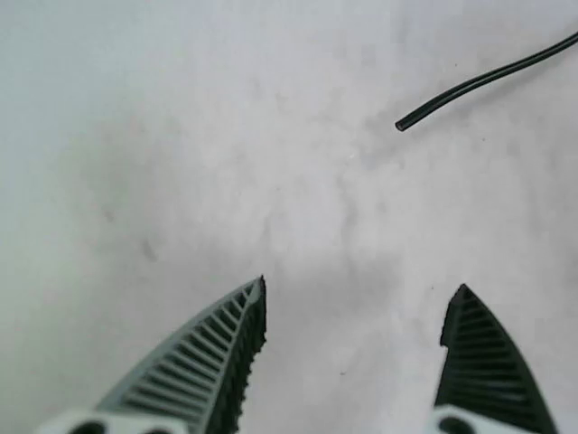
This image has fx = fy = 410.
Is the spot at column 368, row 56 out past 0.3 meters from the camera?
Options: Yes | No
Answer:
No
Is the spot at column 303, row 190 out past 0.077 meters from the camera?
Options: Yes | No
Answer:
Yes
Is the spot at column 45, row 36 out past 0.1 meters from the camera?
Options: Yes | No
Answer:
Yes
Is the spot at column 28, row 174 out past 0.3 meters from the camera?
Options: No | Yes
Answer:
No
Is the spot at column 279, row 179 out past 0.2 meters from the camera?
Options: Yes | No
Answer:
No
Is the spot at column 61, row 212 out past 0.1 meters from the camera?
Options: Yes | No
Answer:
Yes
